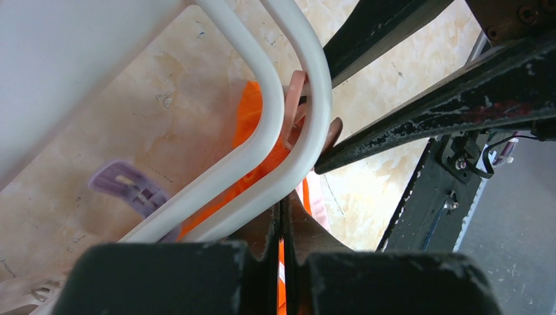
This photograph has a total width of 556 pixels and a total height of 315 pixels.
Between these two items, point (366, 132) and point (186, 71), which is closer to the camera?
point (366, 132)

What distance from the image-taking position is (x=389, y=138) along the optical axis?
80mm

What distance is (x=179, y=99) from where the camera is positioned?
0.214 meters

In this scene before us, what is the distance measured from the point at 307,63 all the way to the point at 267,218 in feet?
0.177

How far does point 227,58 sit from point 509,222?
48.0 cm

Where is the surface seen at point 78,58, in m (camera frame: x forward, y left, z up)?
(0.184, 0.134, 0.065)

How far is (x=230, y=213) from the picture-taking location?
8.2 cm

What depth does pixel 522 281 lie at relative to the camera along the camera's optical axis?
46.2cm

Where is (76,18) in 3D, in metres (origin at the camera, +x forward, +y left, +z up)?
(0.181, 0.133, 0.089)

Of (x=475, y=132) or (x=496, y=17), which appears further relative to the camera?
(x=475, y=132)

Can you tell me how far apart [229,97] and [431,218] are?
28.6 cm

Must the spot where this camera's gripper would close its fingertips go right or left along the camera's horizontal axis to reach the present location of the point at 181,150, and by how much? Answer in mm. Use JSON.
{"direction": "left", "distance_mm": 78}

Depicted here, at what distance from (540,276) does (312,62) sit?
0.651 meters

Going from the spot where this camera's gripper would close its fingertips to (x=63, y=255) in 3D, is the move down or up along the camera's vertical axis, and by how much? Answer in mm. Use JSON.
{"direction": "down", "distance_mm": 47}

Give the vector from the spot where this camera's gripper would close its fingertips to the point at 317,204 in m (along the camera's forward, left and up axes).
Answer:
(0.124, -0.033, -0.026)

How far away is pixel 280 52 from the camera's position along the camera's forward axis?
24.8 cm

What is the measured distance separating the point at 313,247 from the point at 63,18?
0.212 metres

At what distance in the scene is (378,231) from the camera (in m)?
0.319

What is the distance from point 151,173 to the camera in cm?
21.0

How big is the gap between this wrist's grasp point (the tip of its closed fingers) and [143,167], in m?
0.118

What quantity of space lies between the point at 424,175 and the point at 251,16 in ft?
0.868

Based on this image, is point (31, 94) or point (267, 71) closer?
point (267, 71)

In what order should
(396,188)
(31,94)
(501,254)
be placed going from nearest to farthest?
(31,94) → (396,188) → (501,254)

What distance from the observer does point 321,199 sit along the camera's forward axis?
276 millimetres

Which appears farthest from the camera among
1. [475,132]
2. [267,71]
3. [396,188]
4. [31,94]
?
[475,132]

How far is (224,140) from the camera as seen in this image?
0.761 ft

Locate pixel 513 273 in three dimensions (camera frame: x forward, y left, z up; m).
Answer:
(0.449, -0.370, -0.186)
